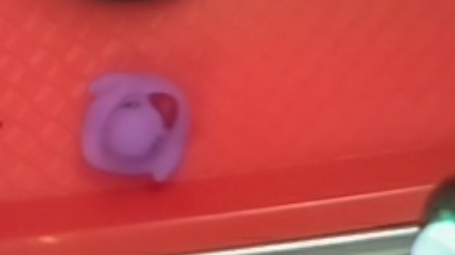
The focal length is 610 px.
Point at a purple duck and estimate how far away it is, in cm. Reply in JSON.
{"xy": [136, 129], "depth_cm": 17.3}
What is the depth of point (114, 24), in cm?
19.0
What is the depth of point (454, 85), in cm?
19.3
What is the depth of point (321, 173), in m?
0.189
